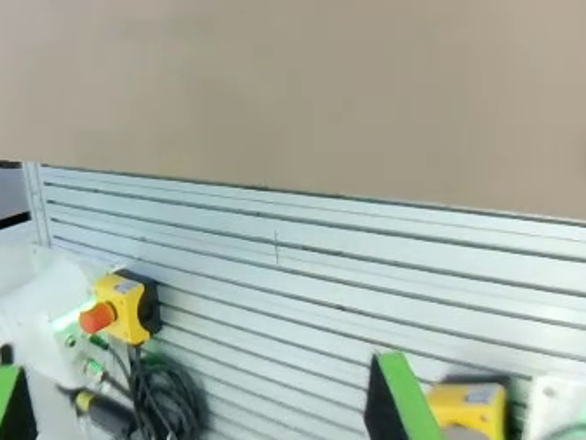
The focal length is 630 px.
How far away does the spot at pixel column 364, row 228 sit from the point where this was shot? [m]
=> 0.606
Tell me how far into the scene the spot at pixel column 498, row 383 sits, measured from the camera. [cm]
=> 54.7
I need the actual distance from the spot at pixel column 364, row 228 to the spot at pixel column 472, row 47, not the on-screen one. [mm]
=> 277
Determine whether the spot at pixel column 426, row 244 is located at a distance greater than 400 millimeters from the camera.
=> Yes.
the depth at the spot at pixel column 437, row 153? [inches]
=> 15.3
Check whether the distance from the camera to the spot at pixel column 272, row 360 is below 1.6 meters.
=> Yes.
